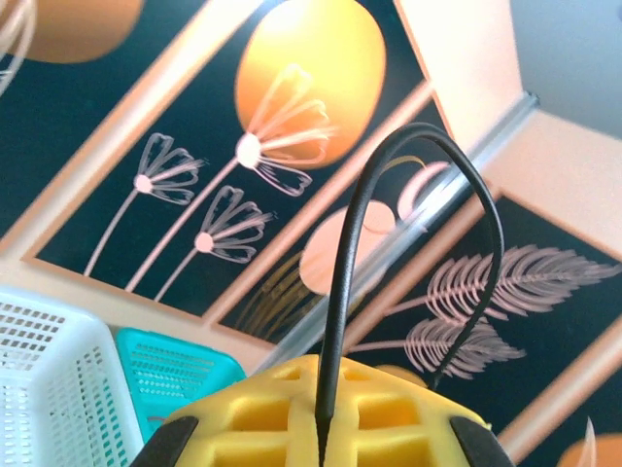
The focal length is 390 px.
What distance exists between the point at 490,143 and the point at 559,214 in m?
0.219

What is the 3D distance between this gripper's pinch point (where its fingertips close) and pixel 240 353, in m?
0.818

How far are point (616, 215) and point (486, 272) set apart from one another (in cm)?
24.6

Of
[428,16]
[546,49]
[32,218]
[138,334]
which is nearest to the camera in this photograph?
[32,218]

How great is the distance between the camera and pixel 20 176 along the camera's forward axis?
447 millimetres

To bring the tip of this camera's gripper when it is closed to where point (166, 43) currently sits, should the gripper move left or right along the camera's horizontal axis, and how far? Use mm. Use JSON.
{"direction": "left", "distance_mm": 169}

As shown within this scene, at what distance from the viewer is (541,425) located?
0.630 m

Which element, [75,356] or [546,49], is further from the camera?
[546,49]

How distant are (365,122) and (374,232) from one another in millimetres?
274

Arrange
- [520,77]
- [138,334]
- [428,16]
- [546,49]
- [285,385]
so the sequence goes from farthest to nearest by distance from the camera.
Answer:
[520,77] > [546,49] > [428,16] > [138,334] > [285,385]

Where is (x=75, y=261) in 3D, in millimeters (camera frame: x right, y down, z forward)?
(-330, 36, 538)

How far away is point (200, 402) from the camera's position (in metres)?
0.070

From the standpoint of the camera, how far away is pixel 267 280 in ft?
2.539

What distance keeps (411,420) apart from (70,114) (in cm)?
50.3

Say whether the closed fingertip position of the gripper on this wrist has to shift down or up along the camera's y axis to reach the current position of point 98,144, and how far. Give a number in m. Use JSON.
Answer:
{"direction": "up", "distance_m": 0.147}

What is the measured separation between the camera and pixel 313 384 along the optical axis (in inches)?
2.98

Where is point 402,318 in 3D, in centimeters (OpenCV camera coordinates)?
(20.3, 17.9, 83.2)

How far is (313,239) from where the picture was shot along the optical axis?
77.6cm

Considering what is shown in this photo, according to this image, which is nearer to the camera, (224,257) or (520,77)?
(224,257)

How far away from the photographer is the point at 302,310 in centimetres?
89.6

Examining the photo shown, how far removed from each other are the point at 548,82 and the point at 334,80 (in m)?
0.500

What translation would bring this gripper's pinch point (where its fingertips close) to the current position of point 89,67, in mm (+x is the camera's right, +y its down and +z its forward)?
(-245, -221, 329)

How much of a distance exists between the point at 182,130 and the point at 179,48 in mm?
103

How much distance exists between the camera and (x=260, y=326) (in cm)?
84.7

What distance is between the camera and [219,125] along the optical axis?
21.22 inches

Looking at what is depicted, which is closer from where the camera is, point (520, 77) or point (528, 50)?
point (528, 50)

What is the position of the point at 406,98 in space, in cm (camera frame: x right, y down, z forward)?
(17.7, -24.8, 69.4)
